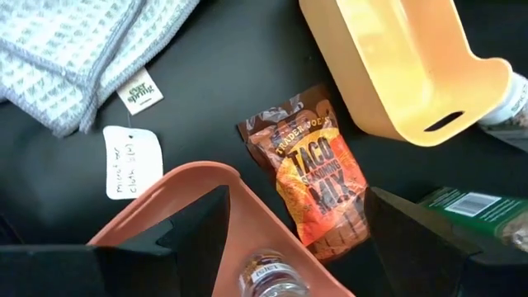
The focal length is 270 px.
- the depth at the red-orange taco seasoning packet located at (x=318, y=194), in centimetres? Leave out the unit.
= 20.1
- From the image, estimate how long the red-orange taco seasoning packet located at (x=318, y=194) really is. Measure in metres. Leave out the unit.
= 0.122
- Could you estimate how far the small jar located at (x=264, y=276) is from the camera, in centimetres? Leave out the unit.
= 17.0
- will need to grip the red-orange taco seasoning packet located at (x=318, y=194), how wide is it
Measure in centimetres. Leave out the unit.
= 6.5
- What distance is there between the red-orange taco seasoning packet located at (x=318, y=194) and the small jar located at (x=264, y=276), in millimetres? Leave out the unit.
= 70
